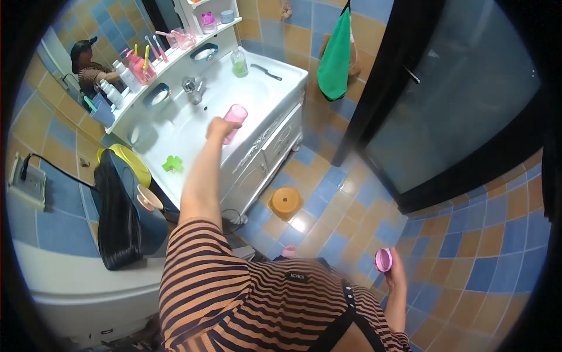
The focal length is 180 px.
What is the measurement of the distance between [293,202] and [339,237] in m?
0.439

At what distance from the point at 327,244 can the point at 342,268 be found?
226 mm

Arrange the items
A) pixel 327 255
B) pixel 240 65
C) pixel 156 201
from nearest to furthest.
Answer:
1. pixel 156 201
2. pixel 240 65
3. pixel 327 255

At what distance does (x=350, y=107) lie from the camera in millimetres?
787

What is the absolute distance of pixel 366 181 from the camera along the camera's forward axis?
1.268 meters

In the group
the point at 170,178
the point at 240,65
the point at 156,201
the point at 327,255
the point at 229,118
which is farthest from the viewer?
the point at 327,255

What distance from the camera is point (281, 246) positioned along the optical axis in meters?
1.253

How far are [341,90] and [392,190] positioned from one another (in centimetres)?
87.6

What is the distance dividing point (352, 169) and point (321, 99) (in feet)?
2.104

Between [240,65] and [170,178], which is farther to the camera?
[240,65]

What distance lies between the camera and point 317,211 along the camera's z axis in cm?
127.3

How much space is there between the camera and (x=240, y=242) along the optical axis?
115.6 centimetres

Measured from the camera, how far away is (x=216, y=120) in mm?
448

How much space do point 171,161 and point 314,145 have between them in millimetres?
1033

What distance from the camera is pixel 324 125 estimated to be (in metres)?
1.102

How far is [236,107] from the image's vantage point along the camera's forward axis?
534mm

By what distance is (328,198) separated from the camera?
1290 millimetres

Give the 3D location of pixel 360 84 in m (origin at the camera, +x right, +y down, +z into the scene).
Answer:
(0.341, -0.396, 0.654)

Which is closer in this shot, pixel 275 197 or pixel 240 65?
pixel 240 65

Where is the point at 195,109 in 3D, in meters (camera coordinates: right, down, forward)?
(-0.416, -0.325, 0.765)

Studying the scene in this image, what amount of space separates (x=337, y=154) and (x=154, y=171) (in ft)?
3.672

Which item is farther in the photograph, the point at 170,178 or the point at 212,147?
the point at 170,178

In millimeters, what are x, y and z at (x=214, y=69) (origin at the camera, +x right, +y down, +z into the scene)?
(-335, -530, 741)
